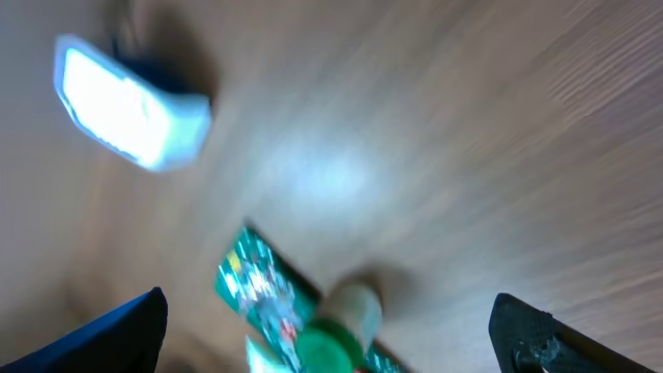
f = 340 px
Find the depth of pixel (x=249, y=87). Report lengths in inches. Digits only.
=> 13.3
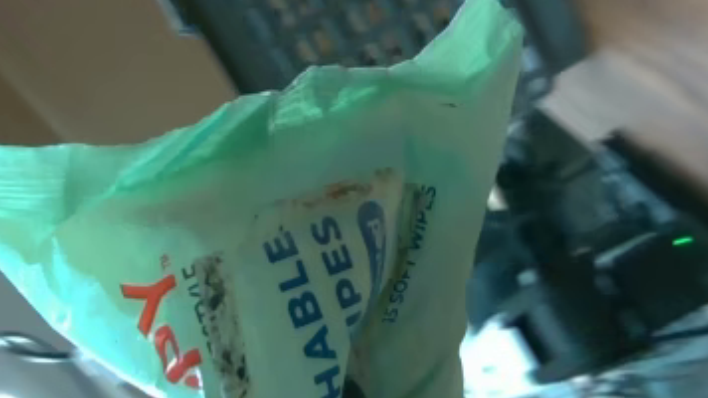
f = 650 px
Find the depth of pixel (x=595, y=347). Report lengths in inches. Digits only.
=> 18.1
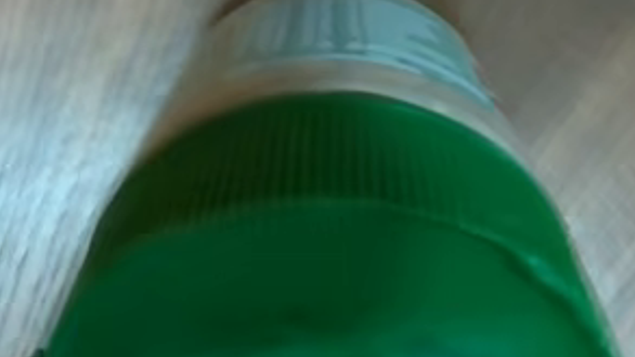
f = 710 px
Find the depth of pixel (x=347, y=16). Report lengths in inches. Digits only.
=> 4.5
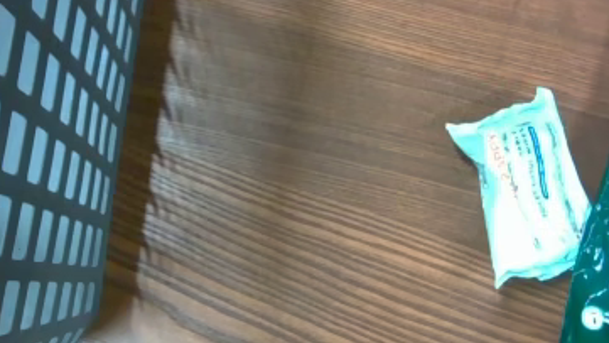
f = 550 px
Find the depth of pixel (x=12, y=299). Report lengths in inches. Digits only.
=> 9.5
